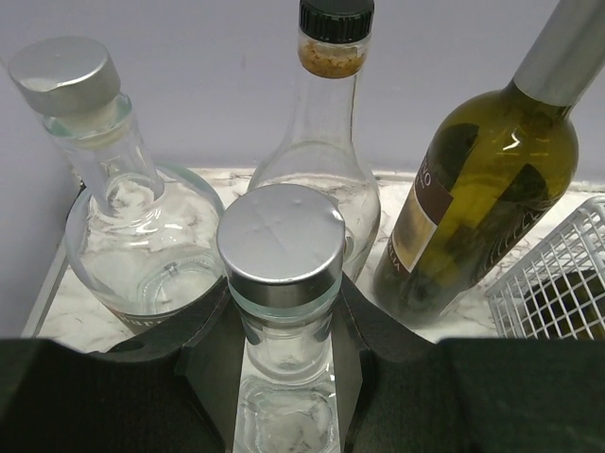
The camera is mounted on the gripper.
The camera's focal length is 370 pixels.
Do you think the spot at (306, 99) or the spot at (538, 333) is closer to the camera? The spot at (306, 99).
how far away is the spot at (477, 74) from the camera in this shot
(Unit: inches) 13.4 inches.
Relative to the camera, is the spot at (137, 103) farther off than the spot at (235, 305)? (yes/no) Yes.
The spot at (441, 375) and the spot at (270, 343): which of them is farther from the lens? The spot at (270, 343).
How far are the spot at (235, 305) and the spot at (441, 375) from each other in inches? 3.4 inches.
